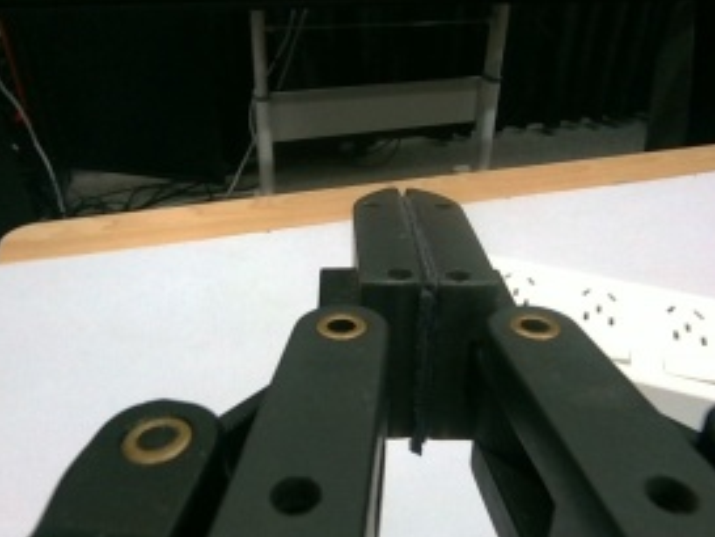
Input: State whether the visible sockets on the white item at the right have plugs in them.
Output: The visible sockets are empty.
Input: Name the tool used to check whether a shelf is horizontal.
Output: A spirit level
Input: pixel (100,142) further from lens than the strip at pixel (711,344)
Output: Yes
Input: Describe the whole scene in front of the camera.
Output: A black gripper with brass-coloured rings at its joints reaches over a table with a white surface and a light wooden edge. A white item with rows of socket holes lies on the right. Behind the table are a pale metal frame, some loose cables and a dark background.
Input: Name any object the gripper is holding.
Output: No object visible
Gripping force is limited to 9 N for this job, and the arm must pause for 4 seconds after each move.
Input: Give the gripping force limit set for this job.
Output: 9 N
